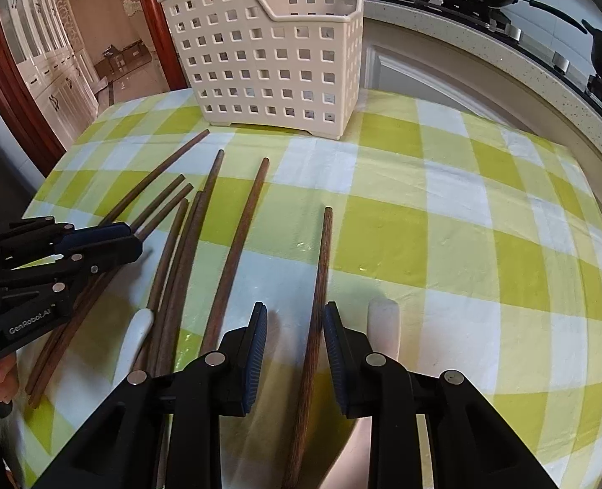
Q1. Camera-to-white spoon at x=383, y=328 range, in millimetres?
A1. 117mm, roughly.

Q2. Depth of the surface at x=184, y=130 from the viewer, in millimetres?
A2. Approximately 238mm.

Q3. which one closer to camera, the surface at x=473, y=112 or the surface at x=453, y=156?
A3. The surface at x=453, y=156 is in front.

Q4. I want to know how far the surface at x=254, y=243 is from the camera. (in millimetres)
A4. Looks like 159mm.

